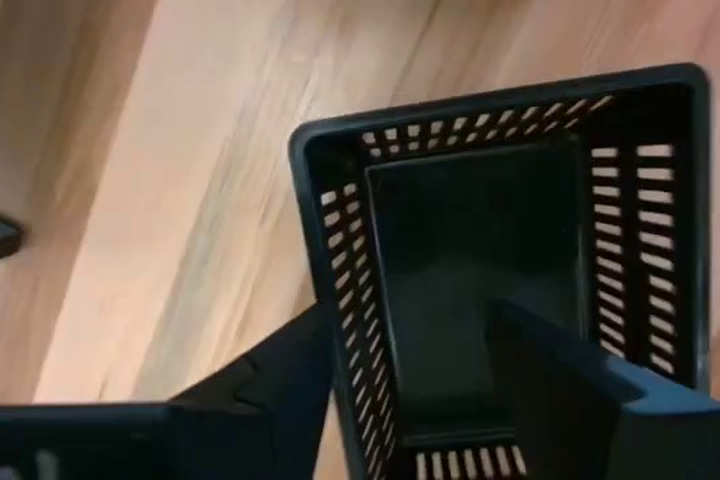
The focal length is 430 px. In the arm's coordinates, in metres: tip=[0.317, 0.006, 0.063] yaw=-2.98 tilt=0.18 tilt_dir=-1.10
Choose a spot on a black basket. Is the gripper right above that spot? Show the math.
Black basket: at (518, 195)
Spot straight below the gripper: (403, 260)
Offset right in the picture ≈ 0.045 m
Offset up in the picture ≈ 0.027 m
Picture right, in the arm's axes = (cos(yaw), sin(yaw)) = (cos(-2.98), sin(-2.98)) = (-0.987, -0.161)
Picture up, in the arm's axes = (-sin(yaw), cos(yaw)) = (0.161, -0.987)
Move = offset right × picture right + offset up × picture up = 0.045 × (-0.987, -0.161) + 0.027 × (0.161, -0.987) = (-0.040, -0.034) m
Goal = tip + move = (0.317, 0.006) + (-0.040, -0.034) = (0.277, -0.028) m
Distance to move = √((-0.040)² + (-0.034)²) = 0.052 m
Lined up (within 0.02 m)? 0.052 ≥ 0.02, so no
